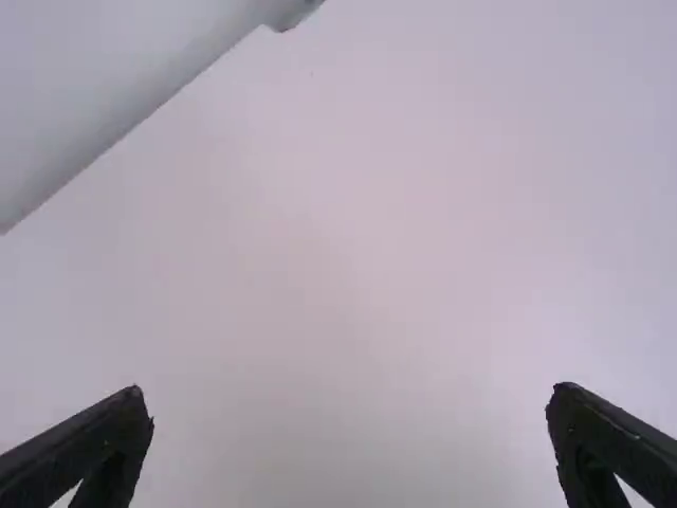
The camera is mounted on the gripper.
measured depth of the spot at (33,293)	29.7 cm
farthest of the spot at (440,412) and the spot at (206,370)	The spot at (206,370)
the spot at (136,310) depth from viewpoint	27.1 cm
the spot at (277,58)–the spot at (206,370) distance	25.4 cm
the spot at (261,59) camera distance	34.5 cm
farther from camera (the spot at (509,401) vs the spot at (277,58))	The spot at (277,58)
